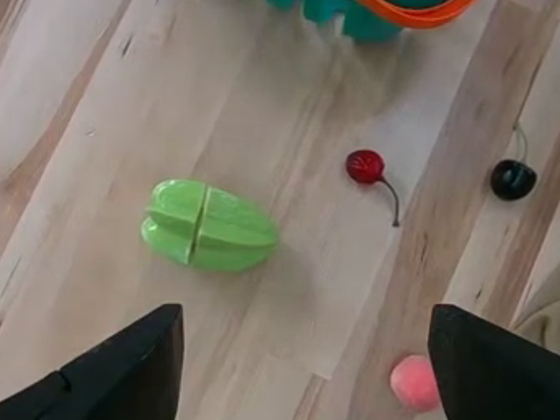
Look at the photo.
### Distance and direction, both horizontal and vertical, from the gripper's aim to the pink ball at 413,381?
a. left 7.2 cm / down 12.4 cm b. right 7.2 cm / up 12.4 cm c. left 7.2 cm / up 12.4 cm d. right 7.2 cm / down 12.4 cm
d

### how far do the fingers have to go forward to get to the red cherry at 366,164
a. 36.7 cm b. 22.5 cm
b

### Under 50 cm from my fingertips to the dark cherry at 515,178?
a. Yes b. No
a

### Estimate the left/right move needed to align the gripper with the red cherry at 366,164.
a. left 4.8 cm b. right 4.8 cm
b

